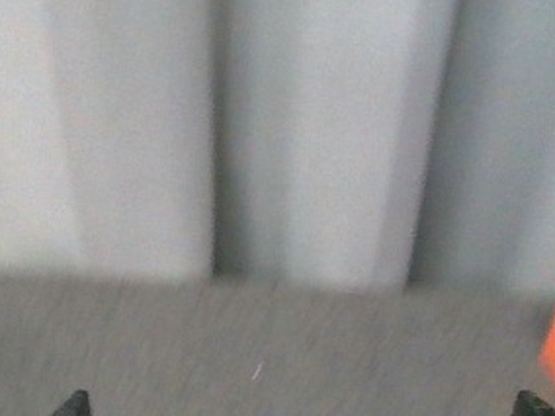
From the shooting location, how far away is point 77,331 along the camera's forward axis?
0.435m

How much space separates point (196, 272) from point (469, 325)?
0.165 metres

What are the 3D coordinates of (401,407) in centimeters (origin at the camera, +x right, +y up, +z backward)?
(6.5, -10.6, -41.5)

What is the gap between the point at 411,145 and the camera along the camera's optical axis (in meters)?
0.406

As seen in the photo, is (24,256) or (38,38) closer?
(38,38)

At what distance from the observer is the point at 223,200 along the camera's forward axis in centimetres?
44.7

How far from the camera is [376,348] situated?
44.7 cm

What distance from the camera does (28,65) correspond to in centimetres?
36.4

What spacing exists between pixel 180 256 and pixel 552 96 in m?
0.215

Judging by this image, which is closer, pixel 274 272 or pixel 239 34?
pixel 239 34

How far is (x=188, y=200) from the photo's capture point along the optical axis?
41.9 cm

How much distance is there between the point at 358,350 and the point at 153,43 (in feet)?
0.681

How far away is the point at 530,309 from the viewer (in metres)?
0.480

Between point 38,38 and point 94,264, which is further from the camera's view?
point 94,264

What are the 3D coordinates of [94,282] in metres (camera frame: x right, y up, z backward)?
(-0.109, -0.044, -0.456)

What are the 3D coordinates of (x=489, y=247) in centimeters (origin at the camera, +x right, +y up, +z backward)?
(12.1, -2.3, -45.7)

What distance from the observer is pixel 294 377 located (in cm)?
42.8

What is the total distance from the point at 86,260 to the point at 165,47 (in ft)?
0.489

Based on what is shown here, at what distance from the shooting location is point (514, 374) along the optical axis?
0.437 meters

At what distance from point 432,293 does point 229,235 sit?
0.130 metres

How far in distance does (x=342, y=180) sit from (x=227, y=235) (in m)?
0.081
